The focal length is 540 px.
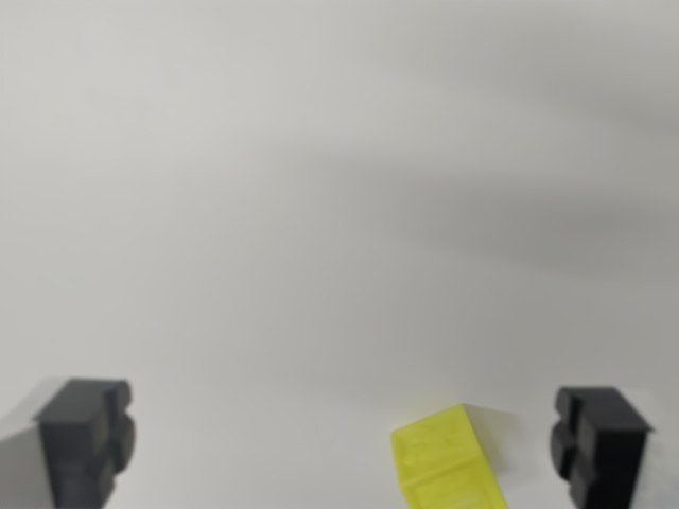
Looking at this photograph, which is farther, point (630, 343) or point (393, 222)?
point (630, 343)

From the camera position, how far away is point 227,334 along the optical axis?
35.0 centimetres

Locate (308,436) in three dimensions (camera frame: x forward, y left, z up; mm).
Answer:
(373, 28, -125)

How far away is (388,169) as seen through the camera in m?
0.323

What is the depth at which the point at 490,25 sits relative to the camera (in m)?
0.302

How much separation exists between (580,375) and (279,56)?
0.280 metres

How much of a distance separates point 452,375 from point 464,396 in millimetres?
17

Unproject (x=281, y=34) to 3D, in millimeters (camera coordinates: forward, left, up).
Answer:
(301, 37, 124)

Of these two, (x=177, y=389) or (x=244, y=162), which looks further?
(x=177, y=389)

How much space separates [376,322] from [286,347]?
0.200ft

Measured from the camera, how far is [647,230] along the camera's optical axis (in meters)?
0.336

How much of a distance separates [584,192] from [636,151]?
0.122 feet

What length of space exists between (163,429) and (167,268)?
11.6 centimetres

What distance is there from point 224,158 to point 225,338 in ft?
0.383

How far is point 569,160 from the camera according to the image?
12.72 inches

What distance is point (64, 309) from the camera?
344 mm

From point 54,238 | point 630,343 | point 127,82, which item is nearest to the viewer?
point 127,82

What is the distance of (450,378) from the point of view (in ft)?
1.187

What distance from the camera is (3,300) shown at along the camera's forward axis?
34.1 cm

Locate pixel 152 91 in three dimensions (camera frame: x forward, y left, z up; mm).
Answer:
(308, 112, 94)

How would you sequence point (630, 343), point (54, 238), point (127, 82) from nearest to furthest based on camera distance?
point (127, 82), point (54, 238), point (630, 343)

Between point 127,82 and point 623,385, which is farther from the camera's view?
point 623,385

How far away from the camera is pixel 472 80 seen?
309mm
